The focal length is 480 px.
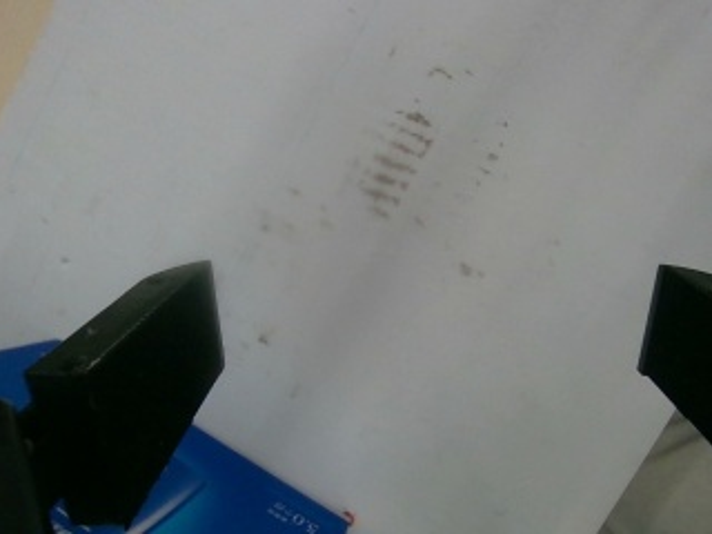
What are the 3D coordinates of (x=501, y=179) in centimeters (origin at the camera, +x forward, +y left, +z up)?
(30.9, -9.5, 5.7)

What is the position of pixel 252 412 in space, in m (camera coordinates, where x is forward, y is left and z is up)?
(0.337, 0.071, -0.101)

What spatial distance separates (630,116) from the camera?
296mm

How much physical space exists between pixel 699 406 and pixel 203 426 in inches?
12.70

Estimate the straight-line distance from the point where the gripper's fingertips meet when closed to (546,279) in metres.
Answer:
0.222

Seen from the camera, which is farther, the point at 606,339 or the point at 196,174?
the point at 196,174

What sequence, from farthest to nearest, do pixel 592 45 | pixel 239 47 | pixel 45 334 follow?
pixel 45 334
pixel 239 47
pixel 592 45

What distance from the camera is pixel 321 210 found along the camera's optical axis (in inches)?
12.84

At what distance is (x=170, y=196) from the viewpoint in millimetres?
341

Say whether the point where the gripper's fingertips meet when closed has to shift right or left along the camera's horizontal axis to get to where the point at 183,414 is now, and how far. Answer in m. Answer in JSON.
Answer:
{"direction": "left", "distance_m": 0.046}

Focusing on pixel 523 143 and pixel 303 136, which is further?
pixel 303 136

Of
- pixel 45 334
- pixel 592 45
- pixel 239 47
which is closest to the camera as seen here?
pixel 592 45

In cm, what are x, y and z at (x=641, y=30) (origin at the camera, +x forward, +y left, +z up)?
(29.4, -18.1, 15.0)

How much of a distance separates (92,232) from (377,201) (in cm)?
20.3

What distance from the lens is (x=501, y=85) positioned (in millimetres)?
307

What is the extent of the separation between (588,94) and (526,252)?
108 millimetres

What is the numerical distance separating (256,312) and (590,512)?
259 millimetres

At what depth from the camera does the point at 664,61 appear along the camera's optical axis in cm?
29.2

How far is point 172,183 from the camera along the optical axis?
0.341 meters

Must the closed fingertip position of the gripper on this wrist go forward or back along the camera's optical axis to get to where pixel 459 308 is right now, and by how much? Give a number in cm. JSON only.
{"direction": "forward", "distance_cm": 20.2}

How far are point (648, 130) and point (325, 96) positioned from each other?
8.24 inches

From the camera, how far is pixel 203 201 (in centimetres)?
33.8

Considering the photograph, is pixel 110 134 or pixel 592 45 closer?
pixel 592 45

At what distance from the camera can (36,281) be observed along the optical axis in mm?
358

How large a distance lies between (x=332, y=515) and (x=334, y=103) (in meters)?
0.277

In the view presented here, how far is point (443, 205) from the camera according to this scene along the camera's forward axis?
12.39 inches

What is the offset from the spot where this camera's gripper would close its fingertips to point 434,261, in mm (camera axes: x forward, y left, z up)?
(204, -36, 11)
